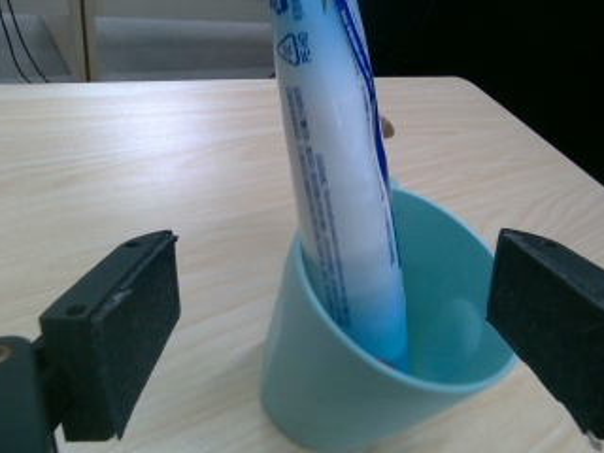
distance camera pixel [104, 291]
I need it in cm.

6.9

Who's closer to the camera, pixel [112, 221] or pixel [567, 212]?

pixel [112, 221]

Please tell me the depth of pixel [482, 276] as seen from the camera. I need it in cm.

16.7

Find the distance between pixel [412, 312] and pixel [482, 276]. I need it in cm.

4.3

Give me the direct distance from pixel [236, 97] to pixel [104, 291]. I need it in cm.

33.7

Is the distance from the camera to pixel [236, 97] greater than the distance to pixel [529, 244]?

yes

